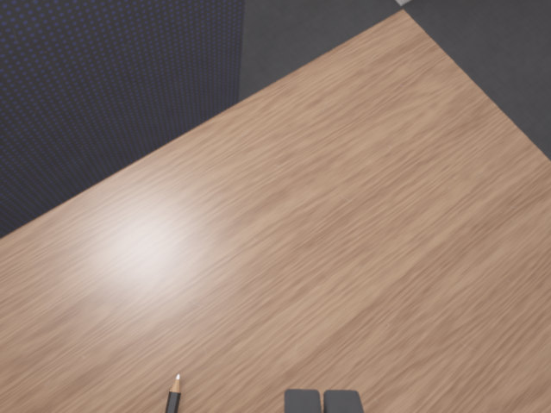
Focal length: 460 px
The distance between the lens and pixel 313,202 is 42 cm.
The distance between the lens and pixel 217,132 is 43 cm.
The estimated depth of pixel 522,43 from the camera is 143 cm.
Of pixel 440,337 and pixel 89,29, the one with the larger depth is pixel 89,29.
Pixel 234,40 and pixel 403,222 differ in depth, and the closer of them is pixel 403,222.
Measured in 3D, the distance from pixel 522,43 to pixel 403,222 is 131 cm.
